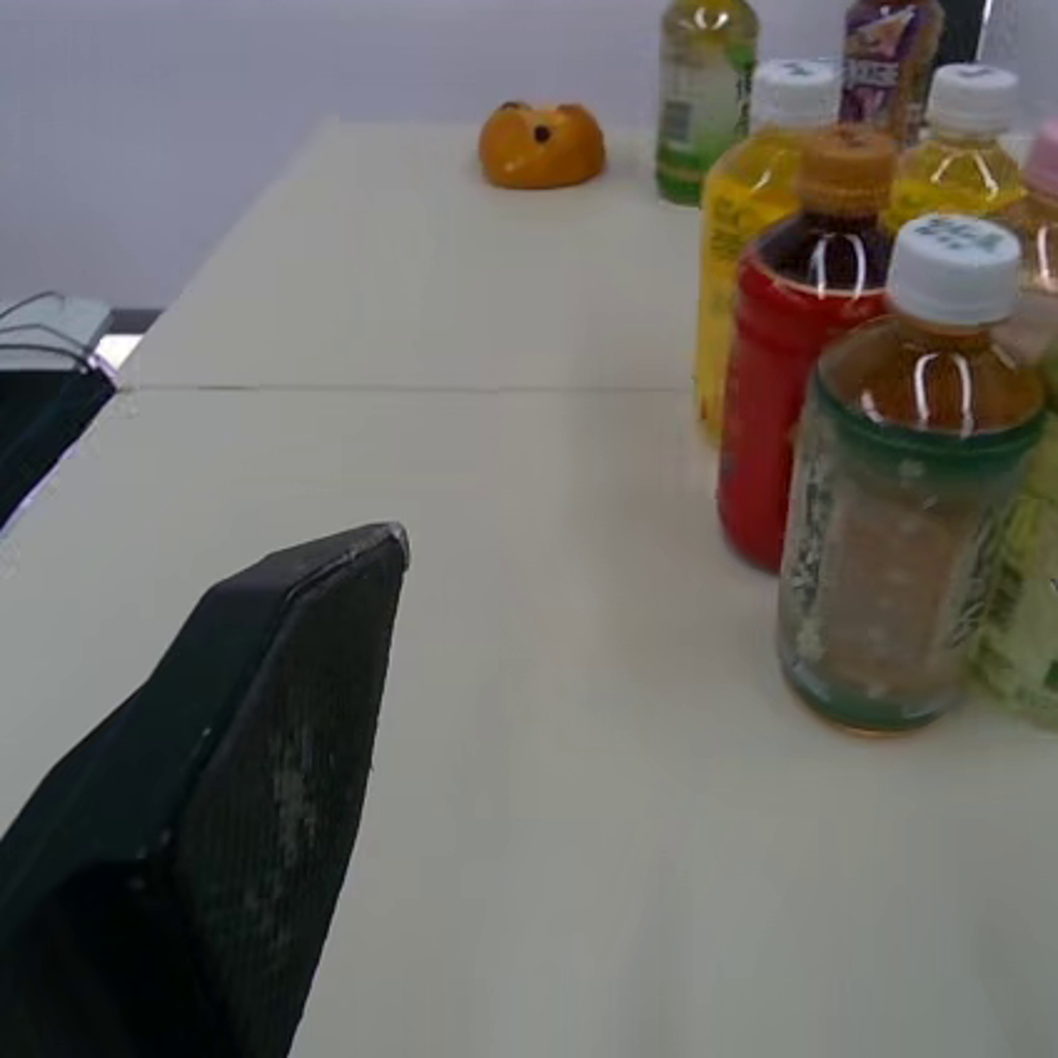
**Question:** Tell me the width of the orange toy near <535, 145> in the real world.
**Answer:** 5.2 centimeters

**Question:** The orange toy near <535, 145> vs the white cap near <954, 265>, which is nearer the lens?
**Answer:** the white cap

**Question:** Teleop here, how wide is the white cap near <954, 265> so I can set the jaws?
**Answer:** 3.0 centimeters

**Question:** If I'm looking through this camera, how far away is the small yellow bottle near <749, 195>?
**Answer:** 35.1 centimeters

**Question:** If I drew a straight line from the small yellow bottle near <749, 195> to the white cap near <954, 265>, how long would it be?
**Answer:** 14.1 centimeters

